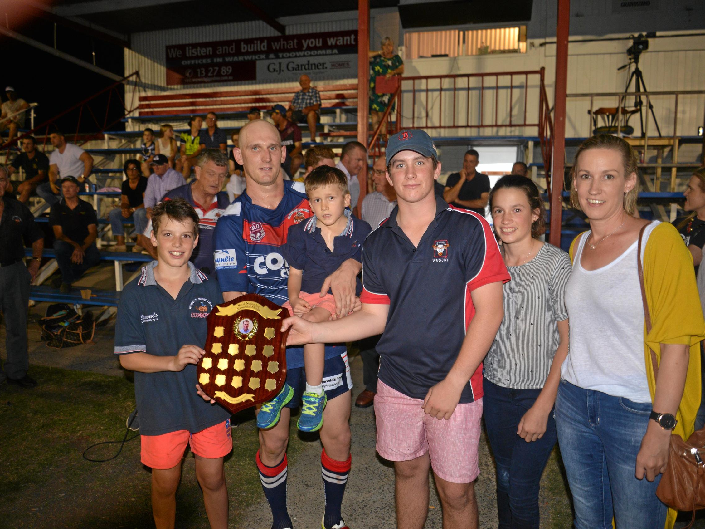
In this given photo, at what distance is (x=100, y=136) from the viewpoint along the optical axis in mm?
17076

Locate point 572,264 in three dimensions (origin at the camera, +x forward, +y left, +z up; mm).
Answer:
(2166, -1002, 0)

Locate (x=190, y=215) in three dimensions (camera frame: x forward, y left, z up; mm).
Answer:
(2546, 874, 265)

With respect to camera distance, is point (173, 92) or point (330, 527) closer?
point (330, 527)

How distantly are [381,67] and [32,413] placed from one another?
907cm

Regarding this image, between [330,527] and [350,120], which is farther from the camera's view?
[350,120]

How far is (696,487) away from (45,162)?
12812mm

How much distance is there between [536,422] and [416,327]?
0.70 meters

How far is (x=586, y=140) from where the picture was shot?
2119 millimetres

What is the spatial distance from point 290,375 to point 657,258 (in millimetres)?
1923

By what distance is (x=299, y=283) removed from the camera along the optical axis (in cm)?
280

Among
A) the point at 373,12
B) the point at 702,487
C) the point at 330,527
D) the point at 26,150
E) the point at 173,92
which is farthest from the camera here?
the point at 173,92

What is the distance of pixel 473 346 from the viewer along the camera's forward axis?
1.97 metres

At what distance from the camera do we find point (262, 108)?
1502 cm

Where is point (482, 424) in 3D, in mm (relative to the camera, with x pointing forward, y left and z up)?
(4581, -1250, -1541)

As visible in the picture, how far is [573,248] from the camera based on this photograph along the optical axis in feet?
7.37

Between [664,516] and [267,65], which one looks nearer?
[664,516]

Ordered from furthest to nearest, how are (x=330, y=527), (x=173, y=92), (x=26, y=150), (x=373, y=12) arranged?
1. (x=173, y=92)
2. (x=373, y=12)
3. (x=26, y=150)
4. (x=330, y=527)

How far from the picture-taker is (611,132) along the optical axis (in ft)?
33.0

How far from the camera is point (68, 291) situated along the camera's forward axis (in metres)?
7.38

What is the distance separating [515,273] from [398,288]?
0.64m

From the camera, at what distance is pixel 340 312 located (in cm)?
243

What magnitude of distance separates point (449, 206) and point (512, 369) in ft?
2.76
